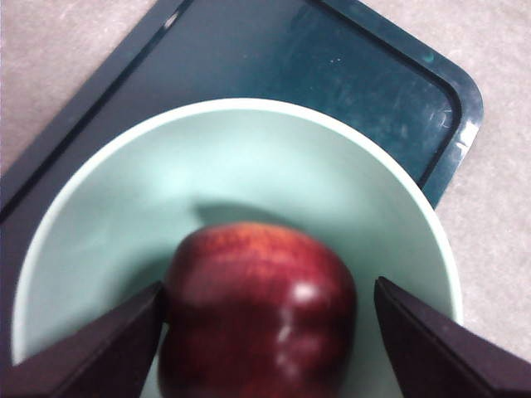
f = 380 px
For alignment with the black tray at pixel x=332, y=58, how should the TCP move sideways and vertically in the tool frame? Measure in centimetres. 2.9 centimeters to the right and 7.1 centimeters up should do it.
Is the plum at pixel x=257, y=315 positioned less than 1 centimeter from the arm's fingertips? No
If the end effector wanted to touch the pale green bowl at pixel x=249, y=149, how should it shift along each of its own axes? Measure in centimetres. In the end effector's own frame, reaching the pale green bowl at pixel x=249, y=149 takes a move of 0.9 centimeters to the left, 4.1 centimeters up and 2.4 centimeters forward.
